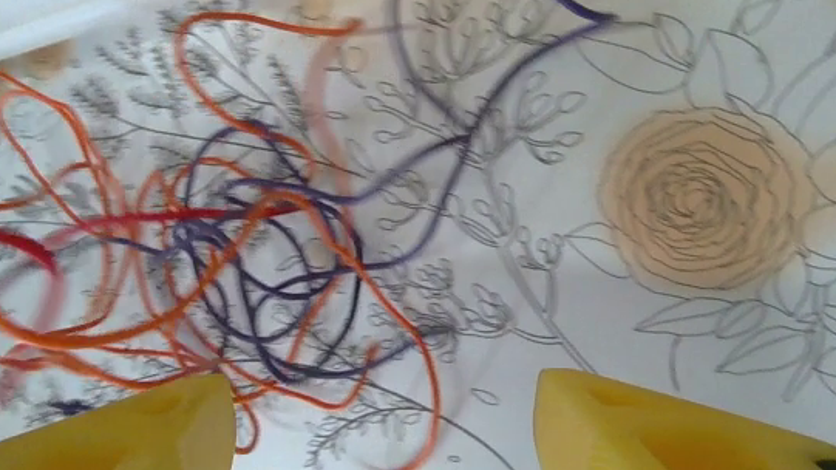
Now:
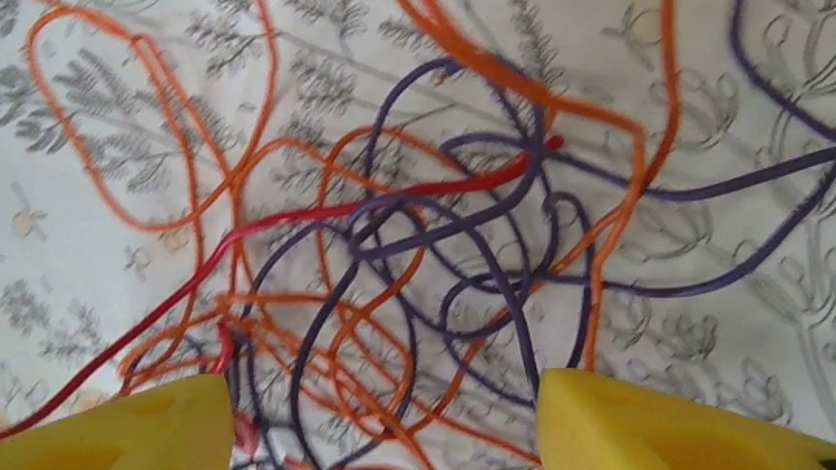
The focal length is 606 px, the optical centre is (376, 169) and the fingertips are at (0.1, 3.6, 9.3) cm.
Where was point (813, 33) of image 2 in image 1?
[448, 36]
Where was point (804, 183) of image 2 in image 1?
[472, 140]
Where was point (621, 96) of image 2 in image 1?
[349, 111]
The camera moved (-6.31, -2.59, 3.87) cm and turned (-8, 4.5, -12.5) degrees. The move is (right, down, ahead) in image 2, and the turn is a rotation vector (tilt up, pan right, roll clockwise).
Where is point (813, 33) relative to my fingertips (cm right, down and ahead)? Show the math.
In image 1: (448, 36)
Lens distortion: small
With the camera's turn undone = (448, 36) rotated by (8, -4.5, 12.5) degrees = (440, -39)
Parallax in x = 440 - 813 = -373 px
Pixels from centre = 440 - 376 = 64 px
Depth = (focal length × move right - pixels from centre × move ahead) / parallax = (606 × (-6.31) - 64 × 3.87) / (-373) = (-3823.86 - 247.68) / (-373) = -4071.54 / (-373) = 10.9 cm
Right of the camera = (x - centre x) × depth / focal length = (813 - 376) × 10.9 / 606 = 7.9 cm
Down from the camera = (y - centre y) × depth / focal length = (33 - 169) × 10.9 / 606 = -2.4 cm
From the fingertips = (right, down, depth) - fingertips = (7.9, -2.4, 10.9) - (0.1, 3.6, 9.3) = (7.8, -6.0, 1.6) cm
Is that point where the fingertips would close? no
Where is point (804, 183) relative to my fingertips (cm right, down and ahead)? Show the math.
In image 1: (472, 140)
Lens distortion: small
With the camera's turn undone = (472, 140) rotated by (8, -4.5, 12.5) degrees = (438, 72)
Parallax in x = 438 - 804 = -366 px
Pixels from centre = 438 - 376 = 62 px
Depth = (focal length × move right - pixels from centre × move ahead) / parallax = (606 × (-6.31) - 62 × 3.87) / (-366) = (-3823.86 - 239.94) / (-366) = -4063.8 / (-366) = 11.1 cm
Right of the camera = (x - centre x) × depth / focal length = (804 - 376) × 11.1 / 606 = 7.8 cm
Down from the camera = (y - centre y) × depth / focal length = (183 - 169) × 11.1 / 606 = 0.3 cm
From the fingertips = (right, down, depth) - fingertips = (7.8, 0.3, 11.1) - (0.1, 3.6, 9.3) = (7.7, -3.3, 1.8) cm
Is that point where the fingertips would close? no
